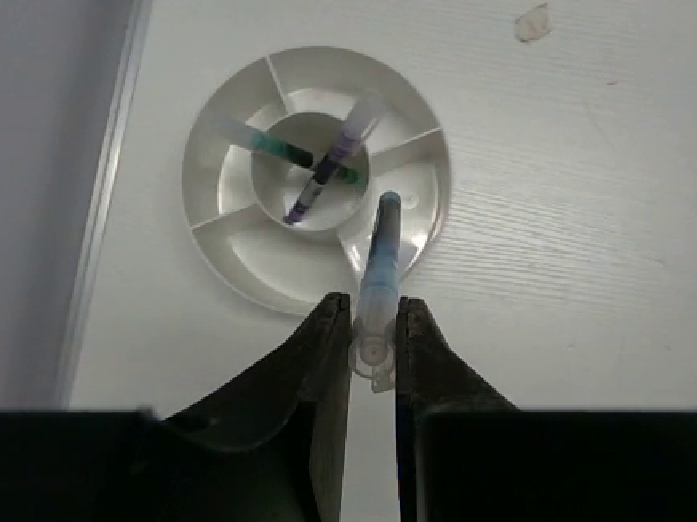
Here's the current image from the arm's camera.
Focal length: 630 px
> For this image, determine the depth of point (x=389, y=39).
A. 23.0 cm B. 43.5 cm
B
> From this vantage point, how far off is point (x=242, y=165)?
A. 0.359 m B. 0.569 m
A
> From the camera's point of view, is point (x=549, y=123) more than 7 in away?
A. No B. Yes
B
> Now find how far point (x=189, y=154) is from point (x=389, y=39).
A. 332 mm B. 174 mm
B
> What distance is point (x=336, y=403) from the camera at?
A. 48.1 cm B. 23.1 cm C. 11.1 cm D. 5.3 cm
C
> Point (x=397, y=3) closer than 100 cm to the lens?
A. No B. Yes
B
